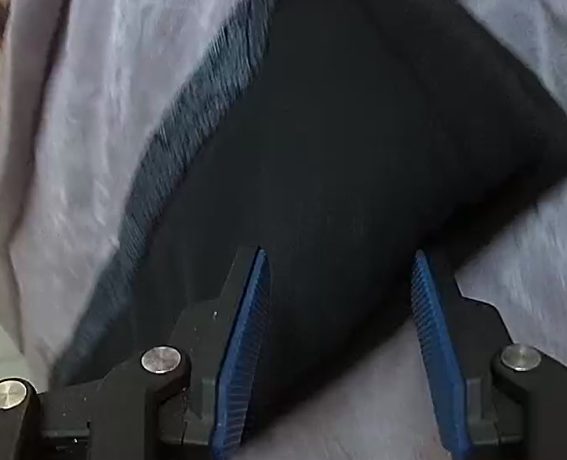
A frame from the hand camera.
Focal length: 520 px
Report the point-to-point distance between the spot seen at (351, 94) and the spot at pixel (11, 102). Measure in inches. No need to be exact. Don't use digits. eighteen inches
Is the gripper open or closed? Open.
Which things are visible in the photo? A dark fabric item, a grey blanket and gripper fingers with blue pads.
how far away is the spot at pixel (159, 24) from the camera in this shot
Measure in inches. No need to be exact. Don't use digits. ten inches
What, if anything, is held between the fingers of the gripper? Nothing appears to be gripped.
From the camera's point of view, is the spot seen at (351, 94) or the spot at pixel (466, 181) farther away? the spot seen at (351, 94)
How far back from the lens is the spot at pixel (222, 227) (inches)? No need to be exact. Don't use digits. nine inches
